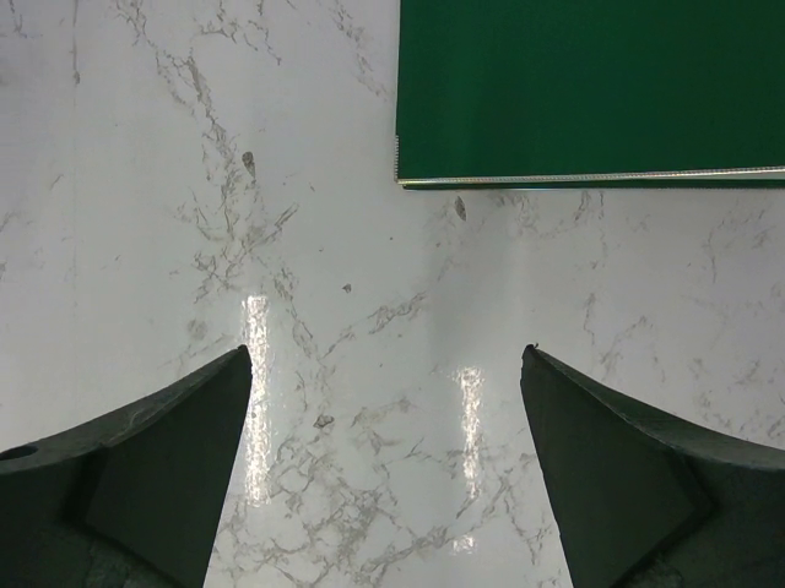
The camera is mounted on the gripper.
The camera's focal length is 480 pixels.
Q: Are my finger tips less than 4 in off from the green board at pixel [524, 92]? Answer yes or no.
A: No.
